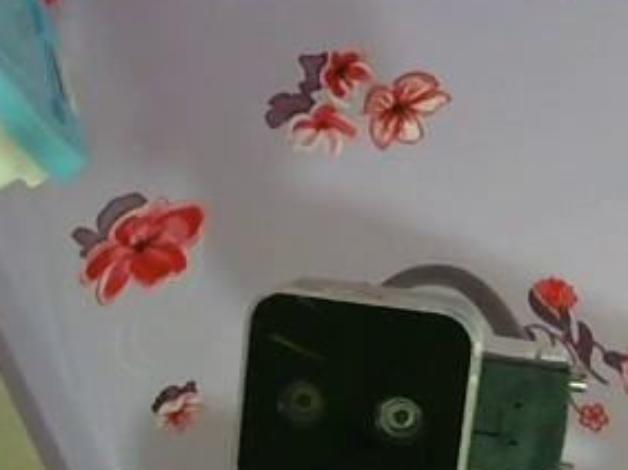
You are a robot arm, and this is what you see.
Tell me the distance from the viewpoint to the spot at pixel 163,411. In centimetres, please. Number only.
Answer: 70.8
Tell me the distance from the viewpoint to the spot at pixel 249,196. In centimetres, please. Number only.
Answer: 72.8
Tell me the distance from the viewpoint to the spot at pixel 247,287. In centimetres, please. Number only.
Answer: 71.8
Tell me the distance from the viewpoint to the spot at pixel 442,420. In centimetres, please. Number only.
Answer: 15.6
